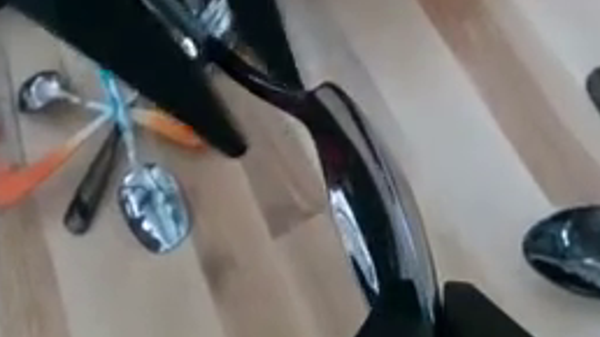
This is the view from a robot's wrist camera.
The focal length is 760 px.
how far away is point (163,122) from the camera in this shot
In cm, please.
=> Around 45 cm.
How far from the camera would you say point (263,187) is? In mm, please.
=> Around 417 mm.
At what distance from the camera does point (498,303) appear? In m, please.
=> I'd say 0.34 m.
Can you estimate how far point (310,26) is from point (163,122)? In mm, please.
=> ~103 mm
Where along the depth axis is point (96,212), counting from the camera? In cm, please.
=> The camera is 46 cm from point (96,212).
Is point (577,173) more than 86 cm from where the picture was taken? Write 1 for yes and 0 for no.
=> 0
